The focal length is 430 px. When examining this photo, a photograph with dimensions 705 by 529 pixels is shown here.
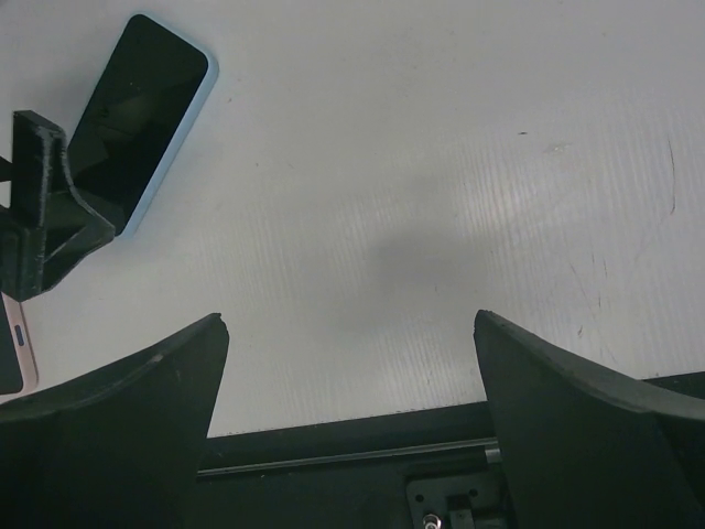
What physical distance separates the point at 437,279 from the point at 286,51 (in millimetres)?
198

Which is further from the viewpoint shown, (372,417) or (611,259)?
(372,417)

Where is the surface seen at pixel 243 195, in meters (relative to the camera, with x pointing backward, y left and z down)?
(-0.328, 0.084, -0.057)

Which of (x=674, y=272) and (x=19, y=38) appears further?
(x=19, y=38)

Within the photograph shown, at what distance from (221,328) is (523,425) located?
0.097 metres

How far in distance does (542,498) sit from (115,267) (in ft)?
1.182

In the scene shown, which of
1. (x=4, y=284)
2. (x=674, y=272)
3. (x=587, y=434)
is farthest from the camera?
(x=674, y=272)

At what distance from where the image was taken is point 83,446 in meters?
0.071

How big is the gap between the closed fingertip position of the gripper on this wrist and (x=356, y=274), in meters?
0.172

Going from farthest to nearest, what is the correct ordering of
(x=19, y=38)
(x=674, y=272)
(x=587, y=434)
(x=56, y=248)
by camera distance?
(x=19, y=38)
(x=674, y=272)
(x=56, y=248)
(x=587, y=434)

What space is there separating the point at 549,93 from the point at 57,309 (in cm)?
42.7

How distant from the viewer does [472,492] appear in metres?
0.322

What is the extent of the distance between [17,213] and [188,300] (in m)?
0.145

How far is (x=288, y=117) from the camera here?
315 millimetres

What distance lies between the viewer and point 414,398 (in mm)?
324

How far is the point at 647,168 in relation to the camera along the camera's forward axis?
278mm

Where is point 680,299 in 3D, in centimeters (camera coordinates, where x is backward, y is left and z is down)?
(-28.4, -21.8, 1.9)

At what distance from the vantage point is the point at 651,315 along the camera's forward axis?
11.36 inches

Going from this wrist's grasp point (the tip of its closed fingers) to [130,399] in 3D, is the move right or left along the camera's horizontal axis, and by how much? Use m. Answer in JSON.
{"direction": "left", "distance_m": 0.043}

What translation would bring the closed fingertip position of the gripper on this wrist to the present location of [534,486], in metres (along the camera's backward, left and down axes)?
(0.050, -0.044, 0.033)

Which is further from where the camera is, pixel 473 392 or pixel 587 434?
pixel 473 392

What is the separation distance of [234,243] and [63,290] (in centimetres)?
16.8

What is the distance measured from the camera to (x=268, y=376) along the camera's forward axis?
0.344m

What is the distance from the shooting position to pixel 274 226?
327 millimetres

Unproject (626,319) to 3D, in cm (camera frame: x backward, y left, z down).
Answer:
(-29.1, -18.6, 3.3)

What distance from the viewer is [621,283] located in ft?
0.949

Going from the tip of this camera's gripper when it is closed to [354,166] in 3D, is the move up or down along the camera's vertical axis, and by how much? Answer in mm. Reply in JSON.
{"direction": "up", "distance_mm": 92}
